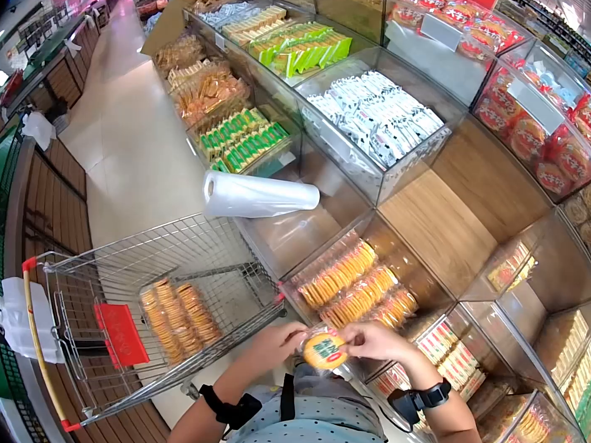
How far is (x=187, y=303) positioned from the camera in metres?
0.839

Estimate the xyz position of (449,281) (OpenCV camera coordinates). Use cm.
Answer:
(36.0, 14.7, 51.8)

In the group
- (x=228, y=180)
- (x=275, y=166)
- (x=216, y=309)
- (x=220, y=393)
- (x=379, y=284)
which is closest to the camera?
(x=220, y=393)

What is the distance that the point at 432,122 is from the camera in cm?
52.6

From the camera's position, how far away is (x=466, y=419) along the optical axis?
239 mm

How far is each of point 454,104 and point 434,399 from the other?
631 mm

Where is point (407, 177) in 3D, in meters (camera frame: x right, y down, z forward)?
(0.297, -0.119, 0.638)

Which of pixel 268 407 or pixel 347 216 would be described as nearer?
pixel 268 407

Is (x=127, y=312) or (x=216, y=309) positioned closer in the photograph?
(x=127, y=312)

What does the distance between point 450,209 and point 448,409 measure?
511 mm

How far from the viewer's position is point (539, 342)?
399 millimetres

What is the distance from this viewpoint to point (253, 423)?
339mm

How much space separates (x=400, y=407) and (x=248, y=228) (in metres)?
0.618

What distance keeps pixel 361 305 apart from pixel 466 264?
11.83 inches

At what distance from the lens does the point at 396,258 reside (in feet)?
2.312

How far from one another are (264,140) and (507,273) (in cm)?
78.4

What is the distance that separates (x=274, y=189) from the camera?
26.90 inches

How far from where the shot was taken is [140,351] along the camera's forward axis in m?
0.665

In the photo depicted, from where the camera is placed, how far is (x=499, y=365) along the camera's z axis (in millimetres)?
474

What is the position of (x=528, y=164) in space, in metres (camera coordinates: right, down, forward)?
(0.500, -0.127, 0.378)

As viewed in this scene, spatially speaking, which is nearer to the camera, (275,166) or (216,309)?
(275,166)

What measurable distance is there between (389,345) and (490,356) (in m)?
0.494

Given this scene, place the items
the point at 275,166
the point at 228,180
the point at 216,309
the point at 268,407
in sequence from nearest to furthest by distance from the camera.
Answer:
the point at 268,407, the point at 228,180, the point at 275,166, the point at 216,309
